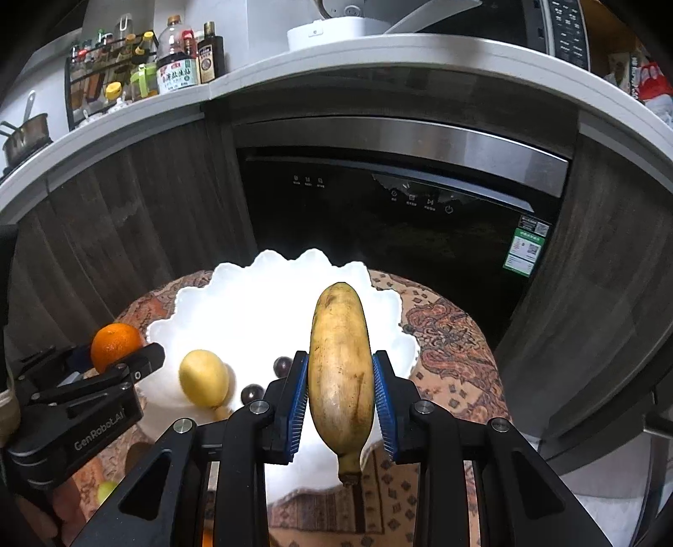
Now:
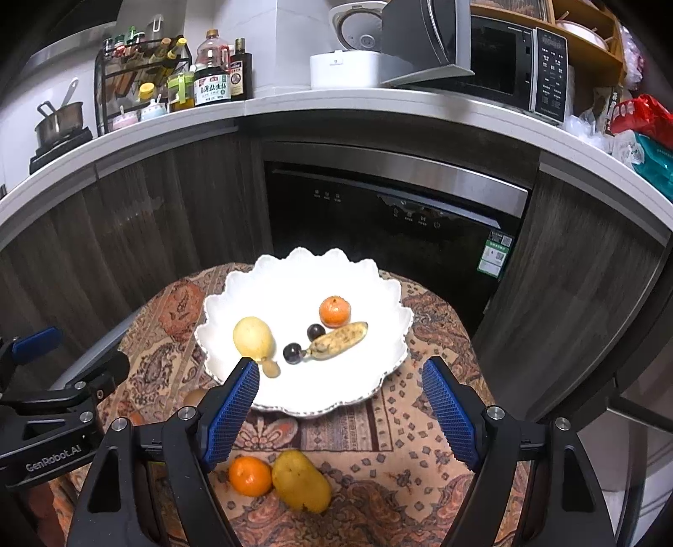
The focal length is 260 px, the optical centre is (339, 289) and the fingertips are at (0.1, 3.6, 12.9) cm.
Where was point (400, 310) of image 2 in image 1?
[401, 338]
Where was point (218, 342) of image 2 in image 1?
[161, 383]
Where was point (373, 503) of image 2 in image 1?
out of view
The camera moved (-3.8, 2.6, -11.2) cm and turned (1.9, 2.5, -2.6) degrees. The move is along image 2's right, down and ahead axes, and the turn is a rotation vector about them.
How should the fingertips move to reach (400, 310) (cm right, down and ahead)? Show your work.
Same point in image 1: (401, 338)
Lens distortion: small
Corrected for the turn = (401, 338) rotated by (-1.9, -2.5, 2.6) degrees = (387, 349)
Shift in y = 349 - 310 = 39 px
Pixels from centre = 349 - 289 = 60 px
Depth = (focal length * move down - pixels from centre * move ahead) / shift = (260 * 2.6 - 60 * (-11.2)) / 39 = (676 - (-672)) / 39 = 1348 / 39 = 34.6 cm
Right of the camera = (x - centre x) * depth / focal length = (400 - 339) * 34.6 / 260 = 8.1 cm
Down from the camera = (y - centre y) * depth / focal length = (310 - 289) * 34.6 / 260 = 2.8 cm
Offset = (right, down, depth) - fingertips = (8.1, 2.8, 34.6) - (0.1, 3.6, 12.9) = (8.0, -0.8, 21.7) cm
Would the fingertips close on that exact spot? no
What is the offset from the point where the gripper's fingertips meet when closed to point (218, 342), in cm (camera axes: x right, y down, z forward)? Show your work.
Same point in image 1: (161, 383)
Lens distortion: too large to triangulate
Estimated depth ≈ 31.7 cm
Right of the camera ≈ -16.3 cm
Down from the camera ≈ 7.1 cm
Offset = (right, down, depth) - fingertips = (-16.3, 7.1, 31.7) - (0.1, 3.6, 12.9) = (-16.4, 3.5, 18.8) cm
Would the fingertips close on that exact spot? no
